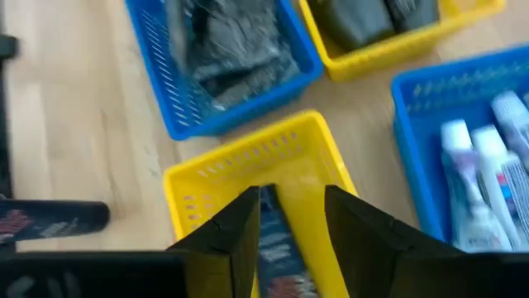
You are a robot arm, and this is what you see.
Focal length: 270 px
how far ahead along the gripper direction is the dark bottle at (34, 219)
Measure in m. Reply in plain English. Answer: The remaining forward travel before the fingers are even with the dark bottle at (34, 219) is 0.058 meters.
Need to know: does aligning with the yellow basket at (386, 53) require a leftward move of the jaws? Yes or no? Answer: no
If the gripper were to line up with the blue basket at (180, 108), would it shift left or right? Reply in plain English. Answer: With respect to the fingers, the blue basket at (180, 108) is located on the left.
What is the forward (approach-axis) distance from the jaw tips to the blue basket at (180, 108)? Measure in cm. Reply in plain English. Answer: To be level with the blue basket at (180, 108), the gripper must still advance 11.2 centimeters.
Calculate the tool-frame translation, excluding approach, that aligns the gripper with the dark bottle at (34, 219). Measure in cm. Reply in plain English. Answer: To center the dark bottle at (34, 219) on the tool axis, the gripper moves 17.0 centimeters left and 5.2 centimeters down.
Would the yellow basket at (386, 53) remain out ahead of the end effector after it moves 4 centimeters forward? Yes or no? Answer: yes
